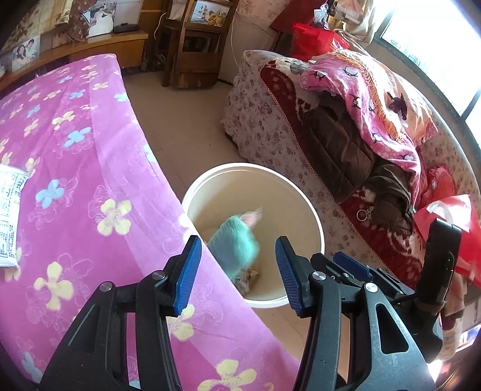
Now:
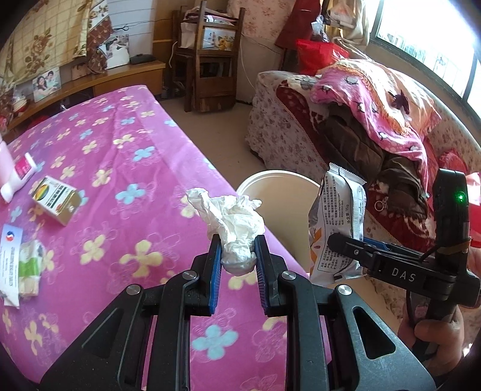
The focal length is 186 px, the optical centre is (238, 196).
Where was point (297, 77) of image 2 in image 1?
[287, 59]
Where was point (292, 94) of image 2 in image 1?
[278, 77]
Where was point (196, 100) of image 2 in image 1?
[175, 75]
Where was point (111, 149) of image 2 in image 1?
[47, 131]
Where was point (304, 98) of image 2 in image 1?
[292, 82]
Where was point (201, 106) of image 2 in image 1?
[179, 82]
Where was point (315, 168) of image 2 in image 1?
[294, 162]
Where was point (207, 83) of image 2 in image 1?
[189, 58]
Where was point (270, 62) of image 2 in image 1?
[261, 44]
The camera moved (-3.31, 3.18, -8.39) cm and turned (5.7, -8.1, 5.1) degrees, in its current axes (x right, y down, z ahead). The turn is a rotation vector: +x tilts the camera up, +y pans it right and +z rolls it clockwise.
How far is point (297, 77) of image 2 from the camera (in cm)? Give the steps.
Match in image 1: (287, 59)
Lens distortion: too large to triangulate
Estimated depth ≈ 63.4 cm
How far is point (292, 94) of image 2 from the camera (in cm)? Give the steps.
Match in image 1: (278, 77)
Lens distortion: too large to triangulate
Estimated depth ≈ 62.5 cm
